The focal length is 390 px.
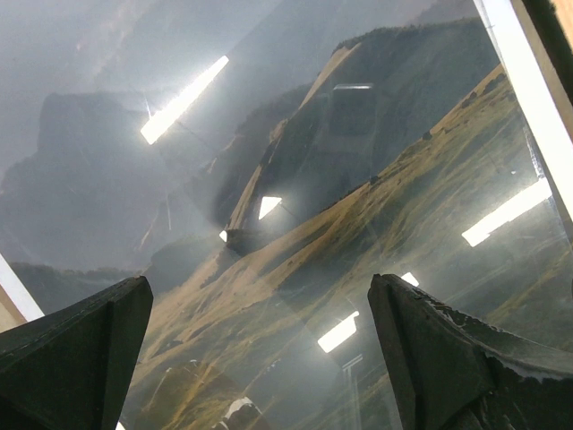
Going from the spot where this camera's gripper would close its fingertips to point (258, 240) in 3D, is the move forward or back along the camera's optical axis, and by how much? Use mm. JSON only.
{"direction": "forward", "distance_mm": 51}

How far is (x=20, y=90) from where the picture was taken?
195 millimetres

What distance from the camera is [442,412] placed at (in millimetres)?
90

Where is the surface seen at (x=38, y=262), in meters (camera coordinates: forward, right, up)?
(0.219, -0.144, -0.028)

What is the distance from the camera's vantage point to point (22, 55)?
0.623ft

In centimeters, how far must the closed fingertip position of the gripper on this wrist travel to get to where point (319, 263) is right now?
5.6

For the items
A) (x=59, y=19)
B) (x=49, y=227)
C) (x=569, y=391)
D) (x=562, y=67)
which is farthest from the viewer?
(x=49, y=227)

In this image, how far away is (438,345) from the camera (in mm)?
93

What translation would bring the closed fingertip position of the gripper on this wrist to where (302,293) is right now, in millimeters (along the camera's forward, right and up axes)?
(55, 18, -15)

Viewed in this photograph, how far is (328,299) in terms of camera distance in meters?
0.202

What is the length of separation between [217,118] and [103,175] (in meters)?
0.069

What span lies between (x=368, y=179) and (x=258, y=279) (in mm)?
77

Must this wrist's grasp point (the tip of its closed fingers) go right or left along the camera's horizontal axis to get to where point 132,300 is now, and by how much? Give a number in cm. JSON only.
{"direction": "left", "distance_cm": 4.2}

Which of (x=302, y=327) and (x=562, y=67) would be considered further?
(x=302, y=327)

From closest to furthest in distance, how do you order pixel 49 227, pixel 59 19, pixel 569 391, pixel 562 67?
pixel 569 391 < pixel 562 67 < pixel 59 19 < pixel 49 227

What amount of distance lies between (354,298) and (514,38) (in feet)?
0.450

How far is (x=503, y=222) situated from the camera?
180 millimetres

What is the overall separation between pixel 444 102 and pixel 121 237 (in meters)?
0.176

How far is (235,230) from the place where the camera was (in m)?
0.198

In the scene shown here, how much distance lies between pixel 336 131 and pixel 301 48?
0.040 m

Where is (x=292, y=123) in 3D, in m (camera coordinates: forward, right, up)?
(0.181, 0.003, 0.043)

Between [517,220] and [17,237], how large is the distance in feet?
0.870

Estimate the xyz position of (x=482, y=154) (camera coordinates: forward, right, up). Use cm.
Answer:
(17.4, 8.8, 2.7)

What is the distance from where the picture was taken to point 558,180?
17.2 centimetres

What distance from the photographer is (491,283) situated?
0.188 meters

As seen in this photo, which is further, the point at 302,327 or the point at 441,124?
the point at 302,327
